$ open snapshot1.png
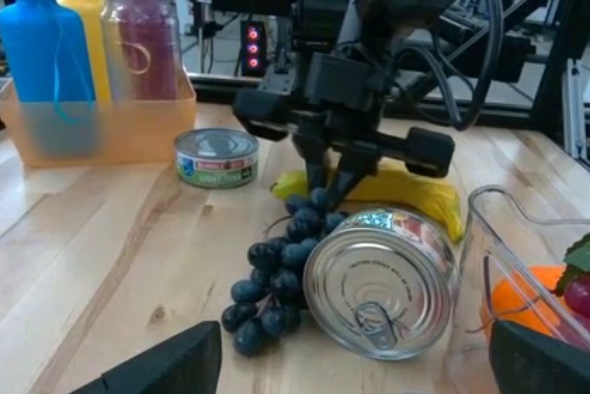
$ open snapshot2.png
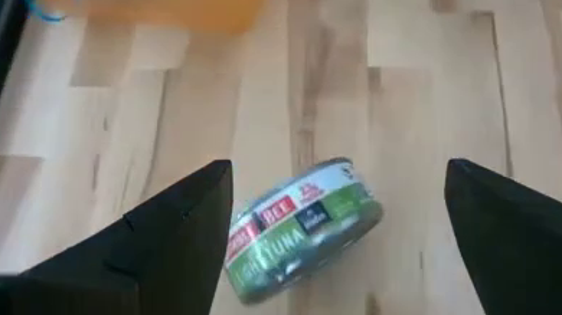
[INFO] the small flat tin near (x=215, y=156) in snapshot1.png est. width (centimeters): 8.0
